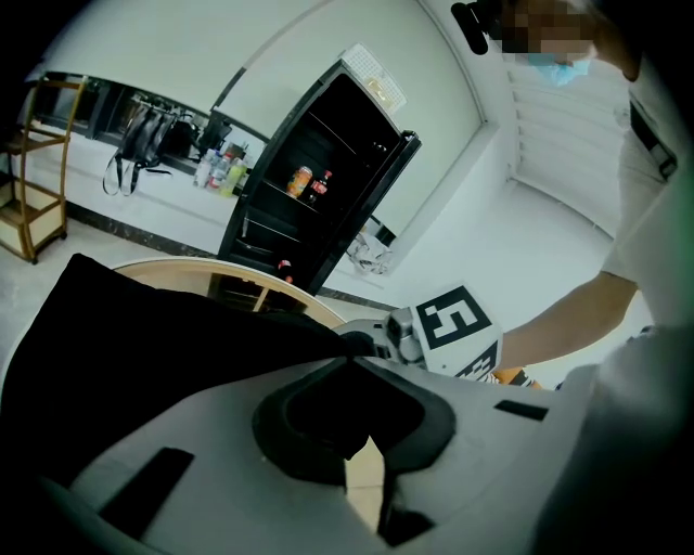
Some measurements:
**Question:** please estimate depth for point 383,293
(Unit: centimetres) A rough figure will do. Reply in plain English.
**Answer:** The range from the camera to point 383,293 is 179 cm.

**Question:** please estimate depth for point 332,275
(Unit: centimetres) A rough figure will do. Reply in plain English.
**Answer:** The range from the camera to point 332,275 is 130 cm.

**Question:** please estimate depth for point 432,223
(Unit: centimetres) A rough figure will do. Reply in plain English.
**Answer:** The range from the camera to point 432,223 is 146 cm.

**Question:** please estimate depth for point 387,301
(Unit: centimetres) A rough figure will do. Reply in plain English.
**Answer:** The range from the camera to point 387,301 is 196 cm.

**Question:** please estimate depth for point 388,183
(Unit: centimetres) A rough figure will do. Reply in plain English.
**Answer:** The range from the camera to point 388,183 is 54 cm.

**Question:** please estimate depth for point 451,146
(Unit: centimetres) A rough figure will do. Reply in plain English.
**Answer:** The range from the camera to point 451,146 is 123 cm.

